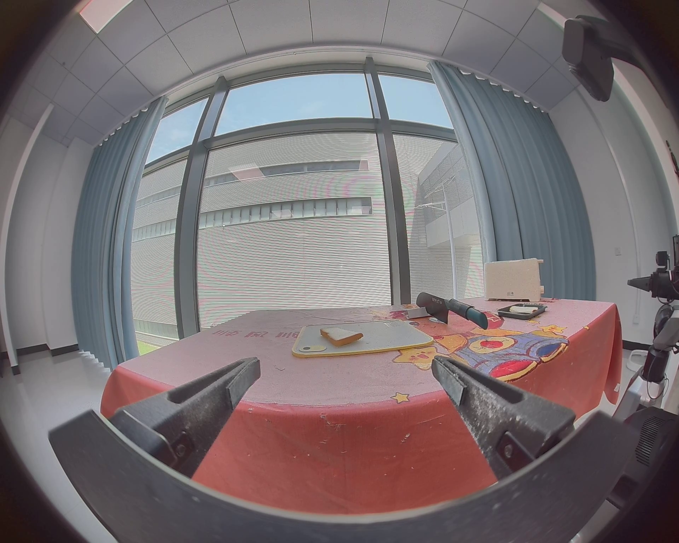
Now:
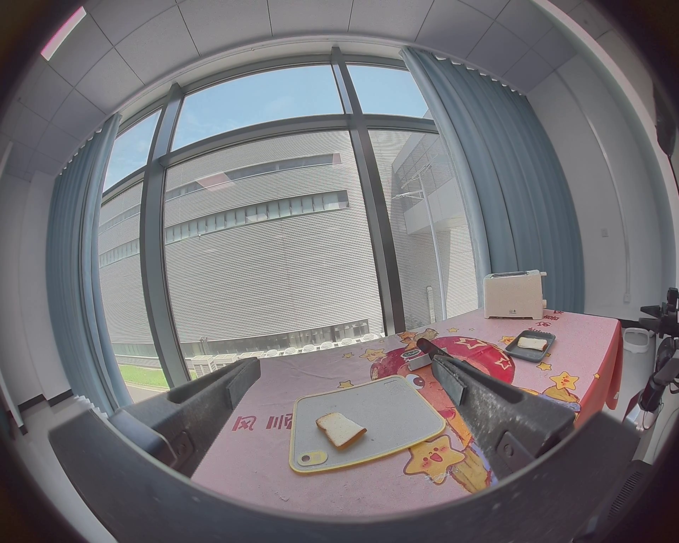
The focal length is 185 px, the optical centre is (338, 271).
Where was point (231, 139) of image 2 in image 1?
[272, 131]
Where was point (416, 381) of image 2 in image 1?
[412, 323]
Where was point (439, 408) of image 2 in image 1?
[429, 334]
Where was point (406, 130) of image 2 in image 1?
[428, 139]
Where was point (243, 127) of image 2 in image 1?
[283, 121]
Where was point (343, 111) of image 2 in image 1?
[372, 116]
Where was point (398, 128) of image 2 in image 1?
[420, 134]
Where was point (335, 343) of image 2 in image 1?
hidden
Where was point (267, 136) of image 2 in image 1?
[304, 131]
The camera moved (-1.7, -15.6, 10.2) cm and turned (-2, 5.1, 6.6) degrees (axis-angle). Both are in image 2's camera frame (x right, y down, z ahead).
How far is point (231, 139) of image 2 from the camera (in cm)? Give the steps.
In image 1: (272, 131)
Lens distortion: too large to triangulate
Depth: about 93.1 cm
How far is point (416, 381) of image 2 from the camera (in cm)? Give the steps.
In image 1: (412, 323)
Lens distortion: too large to triangulate
Depth: about 37.3 cm
